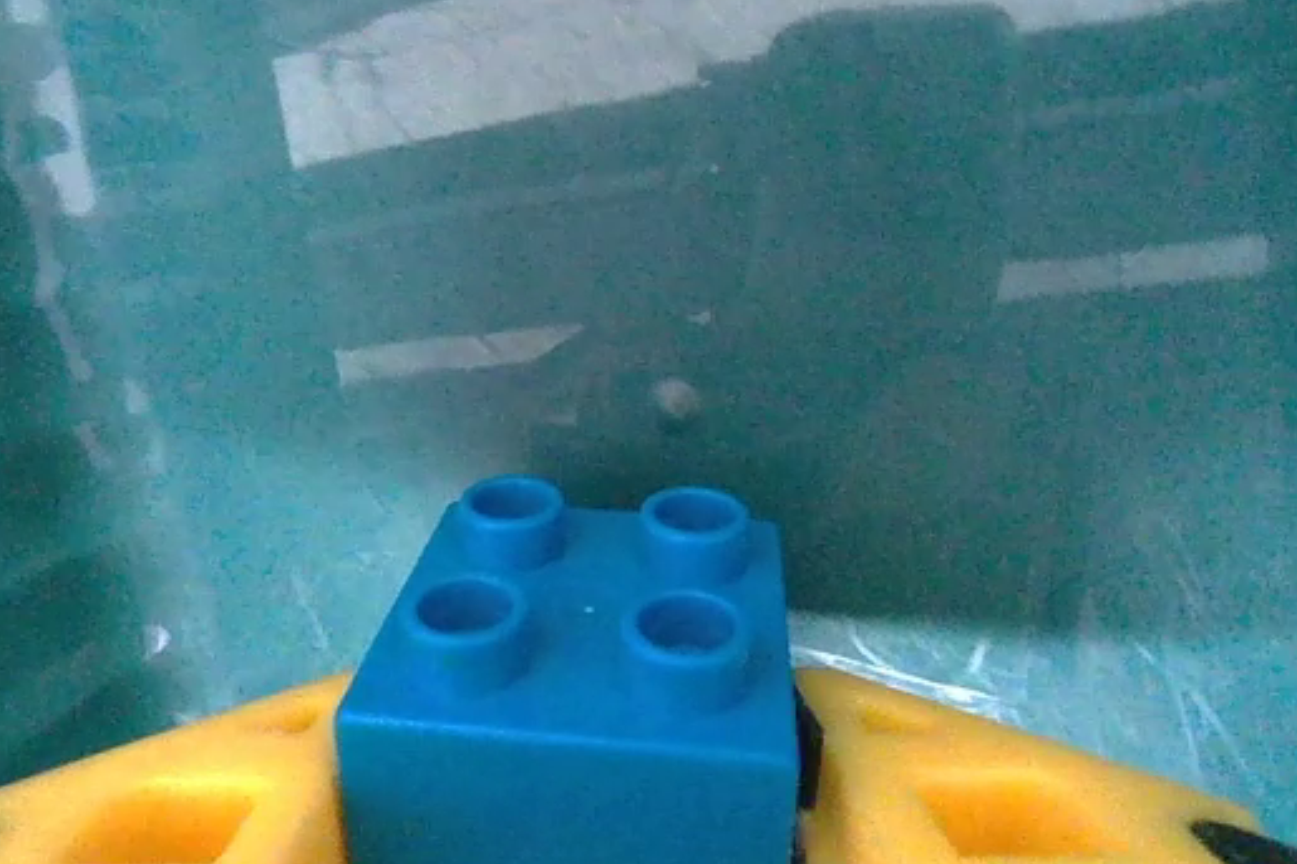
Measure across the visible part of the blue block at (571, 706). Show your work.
Real size ~ 3.2 cm
Edges: (341, 706), (792, 706)
Size in the image = 792 - 341 = 451 px
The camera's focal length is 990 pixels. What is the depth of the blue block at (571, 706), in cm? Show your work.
Depth = focal length * real size / size in the image = 990 * 3.2 / 451 = 7.0 cm
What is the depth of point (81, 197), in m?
0.113
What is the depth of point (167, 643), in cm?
12.1
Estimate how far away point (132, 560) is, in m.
0.118
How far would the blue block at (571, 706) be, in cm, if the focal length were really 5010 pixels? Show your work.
Depth = focal length * real size / size in the image = 5010 * 3.2 / 451 = 35.5 cm
